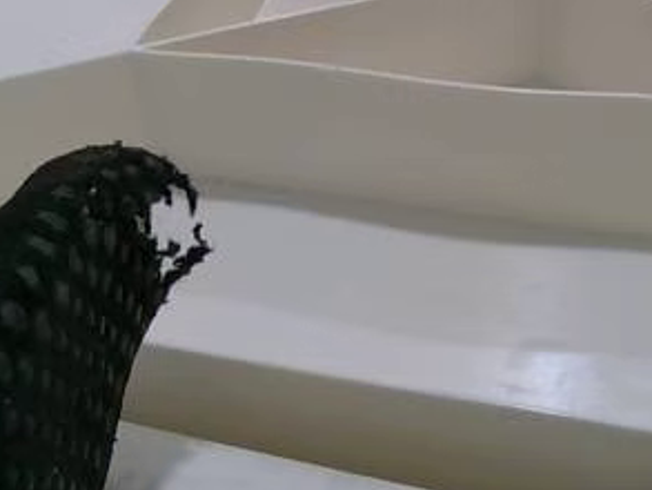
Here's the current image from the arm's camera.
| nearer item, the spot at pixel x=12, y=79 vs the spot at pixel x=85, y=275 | the spot at pixel x=85, y=275 |
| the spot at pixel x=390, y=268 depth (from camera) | 19 centimeters |
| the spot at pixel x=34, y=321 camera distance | 7 centimeters |
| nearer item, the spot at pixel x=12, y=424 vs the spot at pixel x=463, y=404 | the spot at pixel x=12, y=424 |
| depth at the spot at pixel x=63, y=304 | 7 centimeters |
